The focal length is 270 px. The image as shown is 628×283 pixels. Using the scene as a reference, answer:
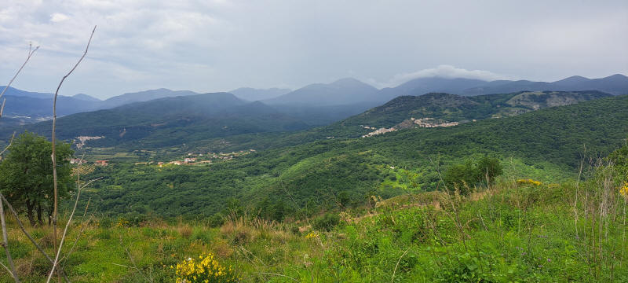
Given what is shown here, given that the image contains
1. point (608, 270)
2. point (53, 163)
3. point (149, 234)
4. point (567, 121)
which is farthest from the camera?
point (567, 121)

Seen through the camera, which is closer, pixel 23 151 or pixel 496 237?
pixel 496 237

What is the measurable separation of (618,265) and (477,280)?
2.09 m

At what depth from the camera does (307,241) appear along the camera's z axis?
6.98 metres

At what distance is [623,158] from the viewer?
13.4 metres

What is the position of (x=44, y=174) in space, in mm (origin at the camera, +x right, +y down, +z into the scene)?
(-10760, 1300, 10625)

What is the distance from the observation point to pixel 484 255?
3.36 metres

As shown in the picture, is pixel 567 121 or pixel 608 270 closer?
pixel 608 270

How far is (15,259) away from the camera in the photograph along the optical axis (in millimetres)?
5516

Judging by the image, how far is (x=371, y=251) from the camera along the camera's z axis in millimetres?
4891

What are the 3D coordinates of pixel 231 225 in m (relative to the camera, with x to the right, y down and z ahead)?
(-2.51, 2.53, 8.07)

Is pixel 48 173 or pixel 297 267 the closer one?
pixel 297 267

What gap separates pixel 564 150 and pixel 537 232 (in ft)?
226

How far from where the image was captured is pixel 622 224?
16.9ft

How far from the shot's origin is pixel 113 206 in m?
58.5

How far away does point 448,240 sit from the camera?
4.79 m

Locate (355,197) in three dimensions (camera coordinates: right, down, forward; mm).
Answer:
(6713, 9143, 43375)

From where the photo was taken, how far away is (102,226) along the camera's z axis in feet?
26.3

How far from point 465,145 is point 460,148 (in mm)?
1605

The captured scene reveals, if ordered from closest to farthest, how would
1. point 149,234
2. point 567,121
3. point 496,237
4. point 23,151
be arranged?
point 496,237 < point 149,234 < point 23,151 < point 567,121

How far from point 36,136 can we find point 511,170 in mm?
17279

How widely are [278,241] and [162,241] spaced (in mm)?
2882

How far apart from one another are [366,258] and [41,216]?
13615 millimetres
